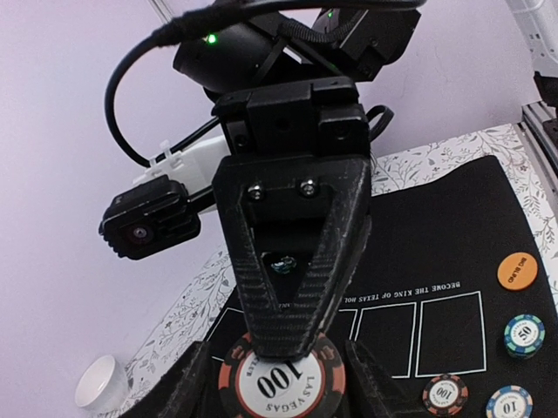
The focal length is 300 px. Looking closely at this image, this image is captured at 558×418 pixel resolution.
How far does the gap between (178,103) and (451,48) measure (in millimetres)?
679

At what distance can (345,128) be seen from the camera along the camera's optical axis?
0.109 m

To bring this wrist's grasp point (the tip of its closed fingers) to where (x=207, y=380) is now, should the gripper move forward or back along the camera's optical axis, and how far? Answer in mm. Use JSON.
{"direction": "back", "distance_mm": 26}

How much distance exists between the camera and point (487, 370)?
0.638ft

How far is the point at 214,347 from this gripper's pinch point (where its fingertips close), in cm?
36.6

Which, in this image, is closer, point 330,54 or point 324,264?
point 324,264

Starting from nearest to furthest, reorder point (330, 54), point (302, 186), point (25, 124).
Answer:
point (302, 186)
point (330, 54)
point (25, 124)

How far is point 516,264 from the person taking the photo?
9.91 inches

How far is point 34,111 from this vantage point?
1.463ft

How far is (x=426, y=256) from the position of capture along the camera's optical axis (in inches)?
13.95

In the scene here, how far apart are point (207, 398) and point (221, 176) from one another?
89 mm

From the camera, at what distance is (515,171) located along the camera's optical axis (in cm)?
36.4

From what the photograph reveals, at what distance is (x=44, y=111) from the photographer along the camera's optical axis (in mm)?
462

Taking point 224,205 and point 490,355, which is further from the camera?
point 490,355

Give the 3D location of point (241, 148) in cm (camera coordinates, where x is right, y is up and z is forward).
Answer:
(-1.6, 2.6, 13.3)

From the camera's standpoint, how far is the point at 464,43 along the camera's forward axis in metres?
0.477

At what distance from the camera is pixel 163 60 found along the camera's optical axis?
2.340 ft

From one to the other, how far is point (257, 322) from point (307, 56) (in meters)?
0.168

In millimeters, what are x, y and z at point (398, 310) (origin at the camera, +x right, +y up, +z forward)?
(144, -124, 314)

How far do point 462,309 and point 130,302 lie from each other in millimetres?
582

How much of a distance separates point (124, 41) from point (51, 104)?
27.1cm

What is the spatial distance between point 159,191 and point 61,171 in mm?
500

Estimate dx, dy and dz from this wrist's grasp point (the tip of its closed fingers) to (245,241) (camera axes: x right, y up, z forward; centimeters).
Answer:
(-1.2, 3.9, 1.2)

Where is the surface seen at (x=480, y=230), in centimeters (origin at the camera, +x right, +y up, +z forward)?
(26.9, -3.3, 32.8)

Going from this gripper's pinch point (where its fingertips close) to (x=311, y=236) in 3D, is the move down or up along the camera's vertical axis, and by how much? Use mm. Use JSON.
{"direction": "up", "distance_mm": 39}

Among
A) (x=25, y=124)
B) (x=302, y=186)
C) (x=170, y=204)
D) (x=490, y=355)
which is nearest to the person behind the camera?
(x=302, y=186)
